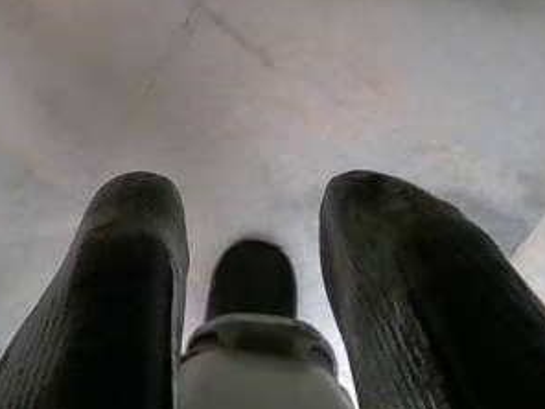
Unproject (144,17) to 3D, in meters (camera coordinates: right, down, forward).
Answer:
(-0.109, -0.161, 0.625)

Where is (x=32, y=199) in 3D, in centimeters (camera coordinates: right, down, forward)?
(-20.8, -0.3, 62.7)

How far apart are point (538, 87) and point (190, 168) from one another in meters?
0.29

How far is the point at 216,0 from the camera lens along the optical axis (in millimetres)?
625

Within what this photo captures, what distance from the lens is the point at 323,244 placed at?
4.08 inches

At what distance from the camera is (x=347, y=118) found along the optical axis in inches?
24.88

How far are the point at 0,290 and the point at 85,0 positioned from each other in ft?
0.87

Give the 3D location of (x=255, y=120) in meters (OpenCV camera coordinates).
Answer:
(-0.015, -0.071, 0.630)

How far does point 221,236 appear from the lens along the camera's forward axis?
2.071ft

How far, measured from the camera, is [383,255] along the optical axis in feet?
0.26

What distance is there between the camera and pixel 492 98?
2.087 ft

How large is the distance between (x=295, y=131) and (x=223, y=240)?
0.359 ft

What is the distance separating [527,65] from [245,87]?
22.9cm

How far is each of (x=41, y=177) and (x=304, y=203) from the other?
0.23 metres

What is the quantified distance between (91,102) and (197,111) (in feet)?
0.31

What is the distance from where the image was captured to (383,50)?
631mm

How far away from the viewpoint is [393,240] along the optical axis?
0.263 feet

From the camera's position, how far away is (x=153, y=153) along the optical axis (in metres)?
0.63
